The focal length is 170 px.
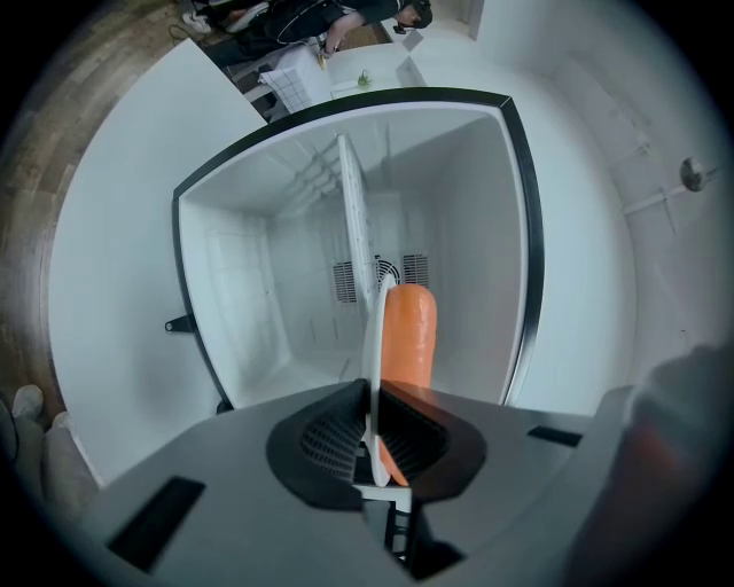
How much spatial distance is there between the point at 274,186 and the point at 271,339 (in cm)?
31.4

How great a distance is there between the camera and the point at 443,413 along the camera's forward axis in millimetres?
62

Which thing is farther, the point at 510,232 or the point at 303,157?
the point at 303,157

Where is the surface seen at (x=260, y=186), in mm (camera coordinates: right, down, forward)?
(-159, -163, 210)

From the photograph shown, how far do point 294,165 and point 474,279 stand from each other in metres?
0.285

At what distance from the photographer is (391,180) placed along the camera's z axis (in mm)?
262

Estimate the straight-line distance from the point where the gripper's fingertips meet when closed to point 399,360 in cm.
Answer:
2.0

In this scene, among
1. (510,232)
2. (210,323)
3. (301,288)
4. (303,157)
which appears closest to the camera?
(510,232)

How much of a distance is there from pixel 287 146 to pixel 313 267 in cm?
25.5

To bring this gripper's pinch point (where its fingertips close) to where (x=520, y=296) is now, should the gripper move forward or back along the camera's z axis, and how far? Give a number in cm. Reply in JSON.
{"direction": "forward", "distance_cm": 2.1}

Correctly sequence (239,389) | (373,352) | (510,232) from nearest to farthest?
(373,352) < (510,232) < (239,389)

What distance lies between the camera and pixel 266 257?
0.361 metres

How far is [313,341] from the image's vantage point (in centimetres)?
41.1

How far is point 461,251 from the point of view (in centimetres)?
25.5

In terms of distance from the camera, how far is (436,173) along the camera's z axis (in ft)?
0.773

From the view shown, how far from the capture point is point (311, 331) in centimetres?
40.7

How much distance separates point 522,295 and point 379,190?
11.58 inches

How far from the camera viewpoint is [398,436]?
0.076 metres

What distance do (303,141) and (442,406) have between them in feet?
0.805

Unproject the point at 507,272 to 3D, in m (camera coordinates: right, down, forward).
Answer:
(0.140, -0.023, 0.145)

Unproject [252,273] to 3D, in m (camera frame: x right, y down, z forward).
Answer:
(-0.240, -0.045, 0.322)

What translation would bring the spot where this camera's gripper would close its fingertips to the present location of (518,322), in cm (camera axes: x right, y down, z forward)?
(13.8, -2.7, 2.5)

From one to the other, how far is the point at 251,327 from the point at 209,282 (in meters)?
0.124

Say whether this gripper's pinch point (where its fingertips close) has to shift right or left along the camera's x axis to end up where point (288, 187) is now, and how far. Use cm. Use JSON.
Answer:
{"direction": "left", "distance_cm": 13.3}

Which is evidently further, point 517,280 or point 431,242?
point 431,242

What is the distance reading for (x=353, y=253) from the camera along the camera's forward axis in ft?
0.540

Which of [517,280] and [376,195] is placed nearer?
[517,280]
